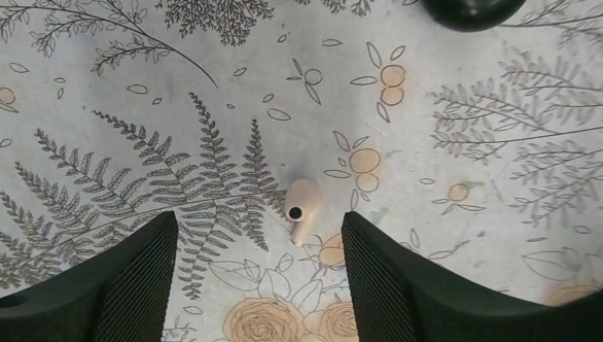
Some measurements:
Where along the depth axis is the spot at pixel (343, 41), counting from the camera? 0.174 m.
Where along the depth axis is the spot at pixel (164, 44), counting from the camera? 0.174 m.
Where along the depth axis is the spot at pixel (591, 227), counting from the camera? 0.201 m.
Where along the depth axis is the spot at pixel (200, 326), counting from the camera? 0.217 m.
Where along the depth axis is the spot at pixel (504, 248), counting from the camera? 0.204 m.
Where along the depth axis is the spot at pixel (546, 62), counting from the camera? 0.178 m.
